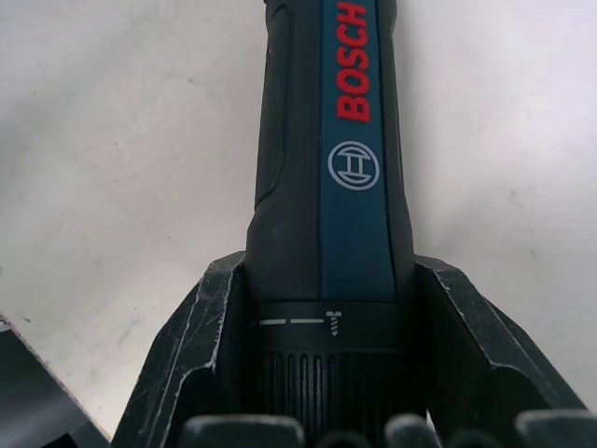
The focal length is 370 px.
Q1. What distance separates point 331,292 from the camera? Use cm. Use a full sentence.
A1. Relative to the camera, point 331,292 sits at a depth of 7.2 centimeters.

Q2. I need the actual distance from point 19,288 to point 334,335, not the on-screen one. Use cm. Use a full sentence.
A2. The vector from point 19,288 to point 334,335 has a length of 10.9 centimeters.

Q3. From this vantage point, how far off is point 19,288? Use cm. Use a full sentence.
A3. Relative to the camera, point 19,288 sits at a depth of 11.7 centimeters.

